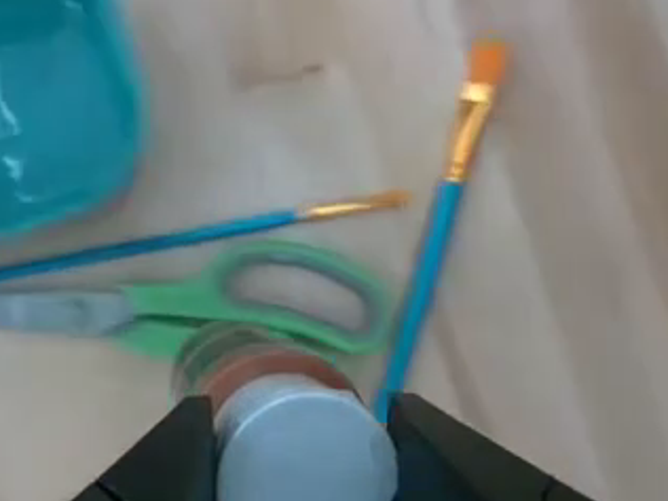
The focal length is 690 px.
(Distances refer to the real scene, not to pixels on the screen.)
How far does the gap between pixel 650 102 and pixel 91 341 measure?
0.238 m

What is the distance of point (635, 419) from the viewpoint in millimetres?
286

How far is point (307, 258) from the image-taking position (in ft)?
0.858

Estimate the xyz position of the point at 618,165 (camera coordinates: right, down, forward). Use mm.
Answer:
(110, -33, 290)

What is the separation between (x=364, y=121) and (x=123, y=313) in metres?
0.118

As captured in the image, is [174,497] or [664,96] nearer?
[174,497]

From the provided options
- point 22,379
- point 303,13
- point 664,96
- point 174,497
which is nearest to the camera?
point 174,497

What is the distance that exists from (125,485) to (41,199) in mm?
200

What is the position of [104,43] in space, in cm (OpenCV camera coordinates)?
(-8.1, -7.3, 23.7)

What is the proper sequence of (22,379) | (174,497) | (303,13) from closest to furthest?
(174,497)
(22,379)
(303,13)

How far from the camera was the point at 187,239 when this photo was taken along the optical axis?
0.838ft

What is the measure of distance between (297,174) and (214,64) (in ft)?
0.171

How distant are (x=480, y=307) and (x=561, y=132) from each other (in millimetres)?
76

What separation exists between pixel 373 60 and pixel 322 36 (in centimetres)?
2.1

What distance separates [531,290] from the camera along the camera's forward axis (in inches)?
11.05

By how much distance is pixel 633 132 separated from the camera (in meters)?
0.291

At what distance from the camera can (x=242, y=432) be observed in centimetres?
9.1

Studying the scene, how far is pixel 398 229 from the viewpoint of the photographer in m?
0.272

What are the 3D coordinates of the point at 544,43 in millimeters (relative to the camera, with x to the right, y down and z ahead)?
(80, -80, 287)

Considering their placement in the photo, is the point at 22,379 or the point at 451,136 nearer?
the point at 22,379

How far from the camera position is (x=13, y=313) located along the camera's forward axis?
0.241 m

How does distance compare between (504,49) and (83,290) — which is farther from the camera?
(504,49)

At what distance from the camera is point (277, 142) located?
26.5 cm
